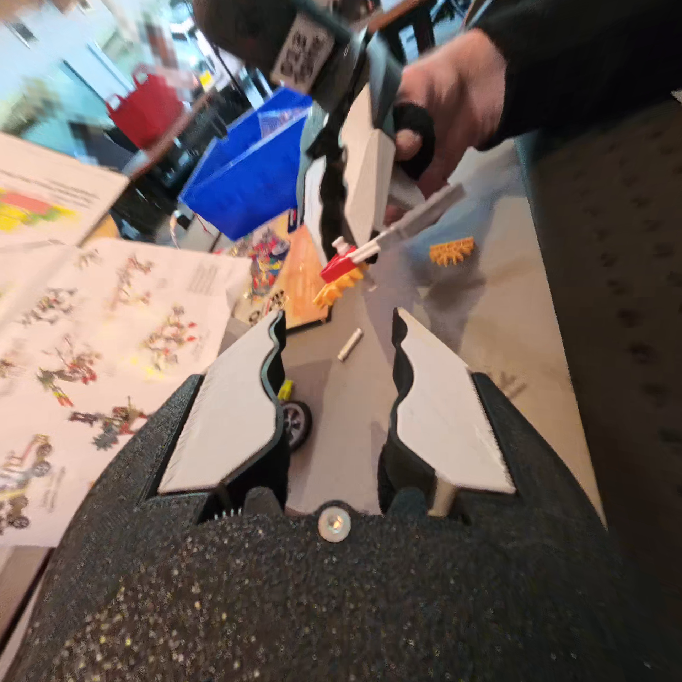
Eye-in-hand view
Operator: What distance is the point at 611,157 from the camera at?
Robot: roughly 0.205 m
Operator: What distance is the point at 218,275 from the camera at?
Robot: roughly 0.200 m
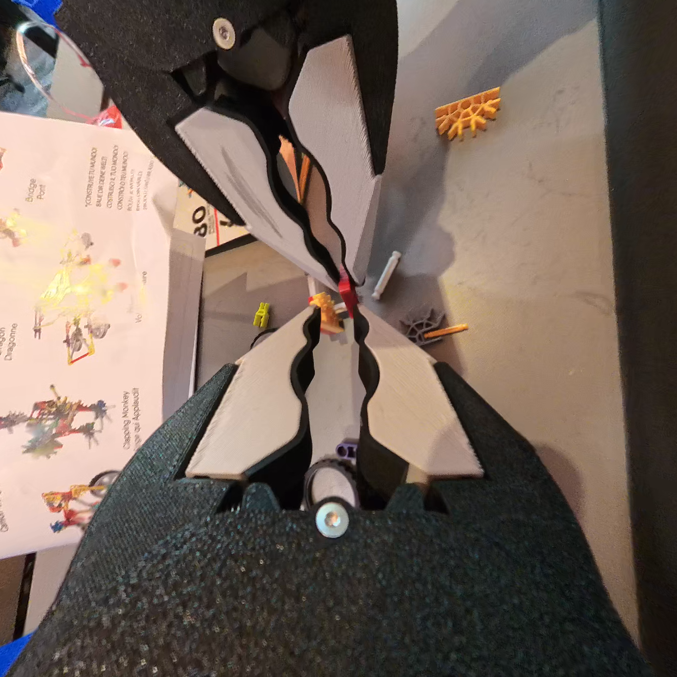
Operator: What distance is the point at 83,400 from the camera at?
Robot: roughly 0.112 m
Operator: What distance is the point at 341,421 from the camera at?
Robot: roughly 0.195 m
